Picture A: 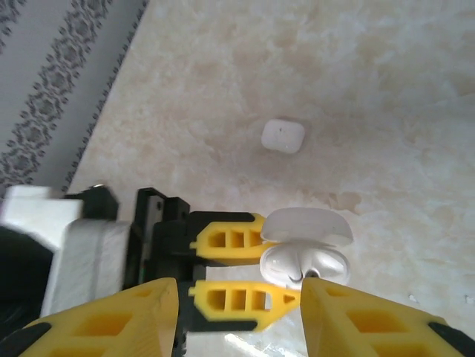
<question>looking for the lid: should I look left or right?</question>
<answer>right</answer>
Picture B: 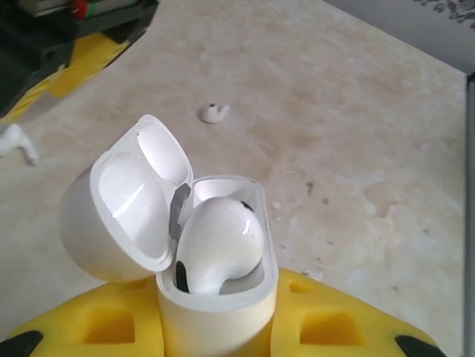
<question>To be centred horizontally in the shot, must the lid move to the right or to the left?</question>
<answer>right</answer>
